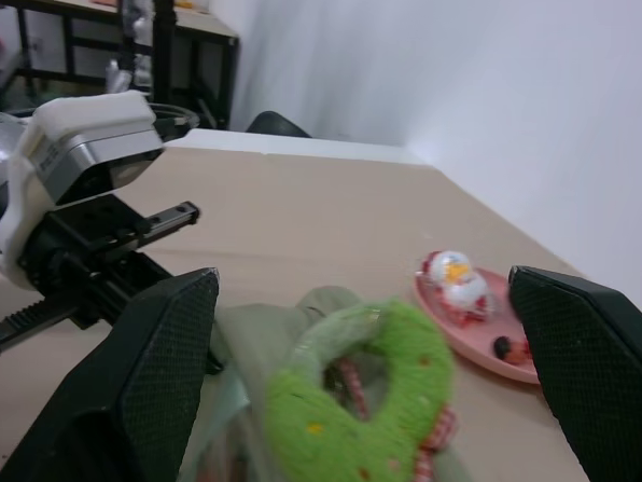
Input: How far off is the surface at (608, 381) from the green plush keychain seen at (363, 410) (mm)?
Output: 141 mm.
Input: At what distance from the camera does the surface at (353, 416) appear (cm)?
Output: 18.8 cm.
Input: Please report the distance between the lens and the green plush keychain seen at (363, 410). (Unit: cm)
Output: 19.5 cm.
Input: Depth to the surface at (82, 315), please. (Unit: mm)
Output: 211 mm.
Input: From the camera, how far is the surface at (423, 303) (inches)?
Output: 17.2 in.
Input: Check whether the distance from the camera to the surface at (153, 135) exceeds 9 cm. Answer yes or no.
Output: Yes.
